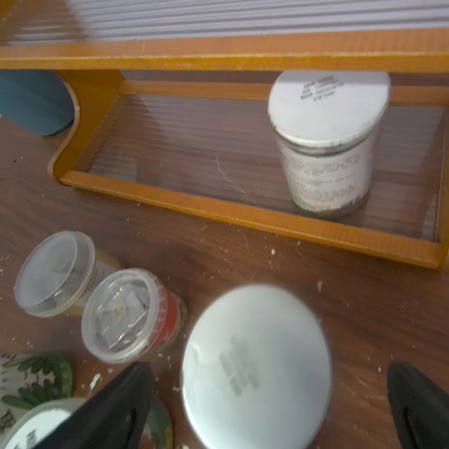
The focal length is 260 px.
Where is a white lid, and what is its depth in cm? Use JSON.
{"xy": [255, 369], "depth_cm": 14.0}
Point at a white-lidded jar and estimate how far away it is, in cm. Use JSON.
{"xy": [67, 266], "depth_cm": 25.0}
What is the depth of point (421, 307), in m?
0.221
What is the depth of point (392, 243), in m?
0.226
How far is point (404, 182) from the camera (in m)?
0.269
